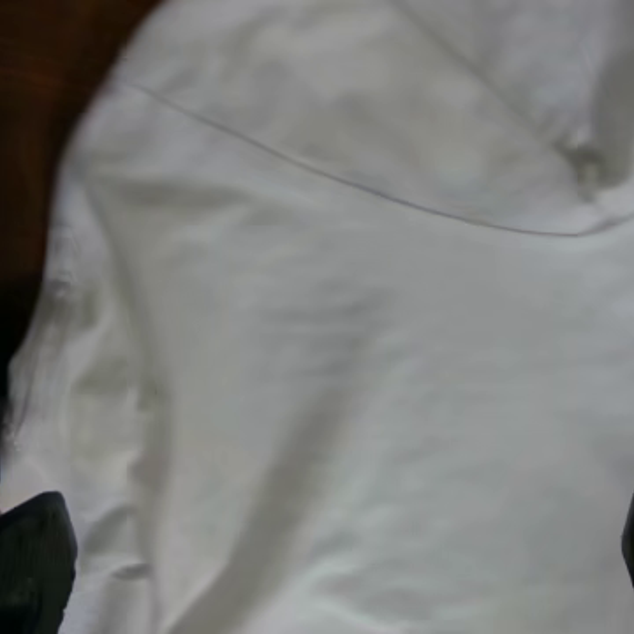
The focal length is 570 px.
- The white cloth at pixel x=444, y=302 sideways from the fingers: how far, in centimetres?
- Close to 3.5 cm to the right.
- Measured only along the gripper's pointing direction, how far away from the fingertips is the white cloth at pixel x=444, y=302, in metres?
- The white cloth at pixel x=444, y=302: 0.126 m.
